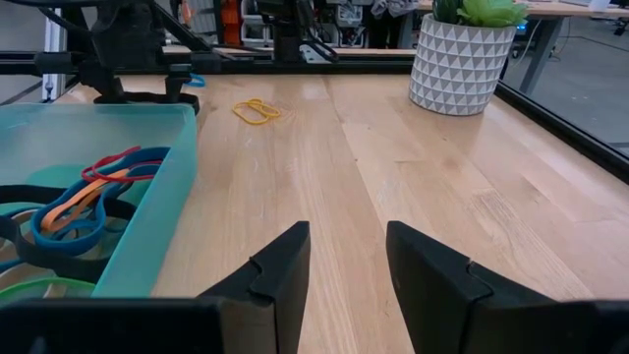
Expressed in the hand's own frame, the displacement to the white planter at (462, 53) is 0.19 metres right, 0.06 metres up and 0.37 metres forward.
